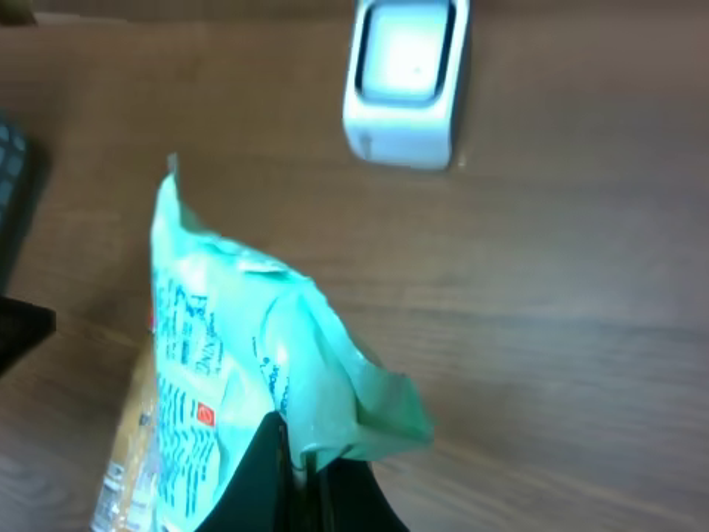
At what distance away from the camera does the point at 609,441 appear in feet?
1.11

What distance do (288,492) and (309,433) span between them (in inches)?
0.41

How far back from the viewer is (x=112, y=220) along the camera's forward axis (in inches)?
20.40

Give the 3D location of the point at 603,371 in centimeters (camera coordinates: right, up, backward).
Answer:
(17.4, -7.4, -35.1)

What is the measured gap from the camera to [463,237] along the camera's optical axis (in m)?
0.40

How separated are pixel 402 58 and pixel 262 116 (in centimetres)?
18.2

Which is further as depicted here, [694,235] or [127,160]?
[127,160]

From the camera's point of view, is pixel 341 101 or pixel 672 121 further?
pixel 341 101

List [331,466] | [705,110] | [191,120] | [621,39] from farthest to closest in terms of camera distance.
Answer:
1. [191,120]
2. [621,39]
3. [705,110]
4. [331,466]

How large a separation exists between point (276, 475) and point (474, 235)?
13.97 inches

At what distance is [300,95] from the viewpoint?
1.605 ft

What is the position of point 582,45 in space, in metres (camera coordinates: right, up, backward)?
(0.191, 0.186, -0.418)

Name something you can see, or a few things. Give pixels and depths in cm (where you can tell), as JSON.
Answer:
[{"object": "scanner", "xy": [402, 82], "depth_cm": 37.5}, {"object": "bag", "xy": [242, 355]}]

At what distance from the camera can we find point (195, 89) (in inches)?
21.01

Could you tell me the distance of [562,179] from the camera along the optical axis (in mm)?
394

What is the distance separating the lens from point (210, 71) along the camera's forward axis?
535mm

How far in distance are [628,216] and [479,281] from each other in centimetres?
11.7

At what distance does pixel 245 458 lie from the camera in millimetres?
72
